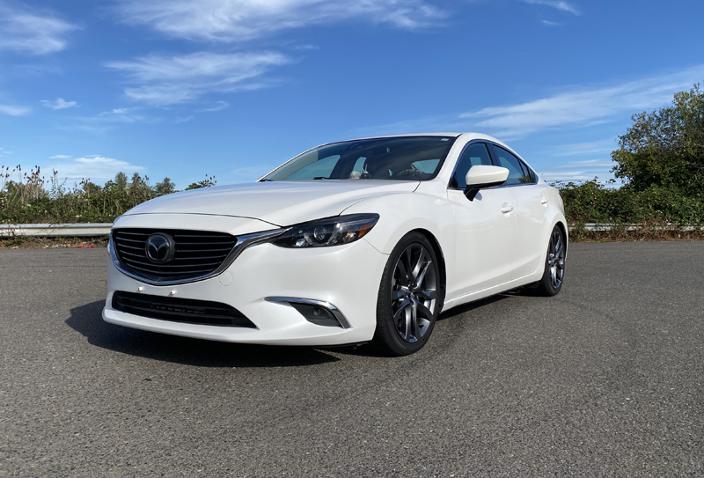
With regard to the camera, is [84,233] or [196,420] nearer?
[196,420]

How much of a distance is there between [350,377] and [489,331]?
163cm

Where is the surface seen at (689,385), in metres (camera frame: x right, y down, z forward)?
(1.91, 0.83, 3.43)

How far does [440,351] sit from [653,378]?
1.30 m

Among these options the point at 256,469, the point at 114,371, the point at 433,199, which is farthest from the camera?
the point at 433,199

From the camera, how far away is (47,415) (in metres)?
2.90

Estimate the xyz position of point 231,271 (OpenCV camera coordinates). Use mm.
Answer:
(-662, 178, 3320)

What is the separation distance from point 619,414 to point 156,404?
230 centimetres

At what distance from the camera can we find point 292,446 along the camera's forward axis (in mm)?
2568

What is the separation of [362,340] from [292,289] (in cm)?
55

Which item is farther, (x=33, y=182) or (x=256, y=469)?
(x=33, y=182)

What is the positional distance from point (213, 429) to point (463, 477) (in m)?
1.15

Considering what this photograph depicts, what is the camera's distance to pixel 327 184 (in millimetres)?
4277

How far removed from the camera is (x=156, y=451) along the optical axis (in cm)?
252

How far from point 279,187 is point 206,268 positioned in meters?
1.07

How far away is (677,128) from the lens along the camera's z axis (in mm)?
49812

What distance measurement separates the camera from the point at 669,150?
49.5 meters

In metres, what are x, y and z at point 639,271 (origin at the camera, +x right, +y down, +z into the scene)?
(3.91, 0.44, 8.25)

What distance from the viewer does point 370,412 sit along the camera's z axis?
2.98 metres

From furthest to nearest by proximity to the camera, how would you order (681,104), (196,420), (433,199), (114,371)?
(681,104) > (433,199) > (114,371) > (196,420)

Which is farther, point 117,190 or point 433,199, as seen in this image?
point 117,190

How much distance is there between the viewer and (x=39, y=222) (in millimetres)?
12203

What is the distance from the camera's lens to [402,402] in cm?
311
